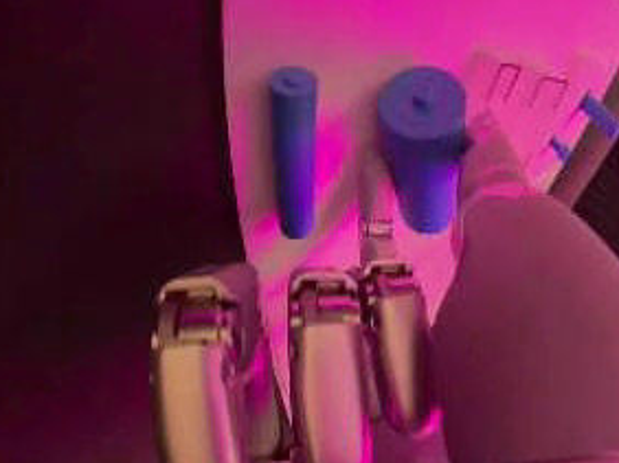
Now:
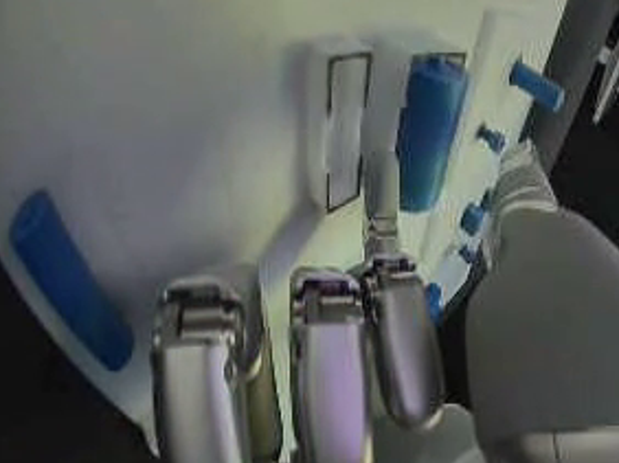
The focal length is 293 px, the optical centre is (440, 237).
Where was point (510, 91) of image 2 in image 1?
[577, 113]
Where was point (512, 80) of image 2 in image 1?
[581, 105]
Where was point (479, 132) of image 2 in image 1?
[550, 142]
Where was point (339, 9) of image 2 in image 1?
[503, 27]
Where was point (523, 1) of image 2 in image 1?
[600, 44]
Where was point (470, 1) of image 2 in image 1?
[570, 39]
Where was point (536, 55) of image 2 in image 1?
[599, 89]
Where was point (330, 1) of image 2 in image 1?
[500, 19]
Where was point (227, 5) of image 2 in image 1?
out of view
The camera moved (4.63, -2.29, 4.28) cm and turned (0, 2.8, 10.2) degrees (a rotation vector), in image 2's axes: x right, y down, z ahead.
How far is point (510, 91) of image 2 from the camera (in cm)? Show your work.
In image 1: (577, 113)
Lens distortion: too large to triangulate
Estimated depth ≈ 23.4 cm
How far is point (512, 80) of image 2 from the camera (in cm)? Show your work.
In image 1: (581, 105)
Lens distortion: too large to triangulate
Estimated depth ≈ 21.8 cm
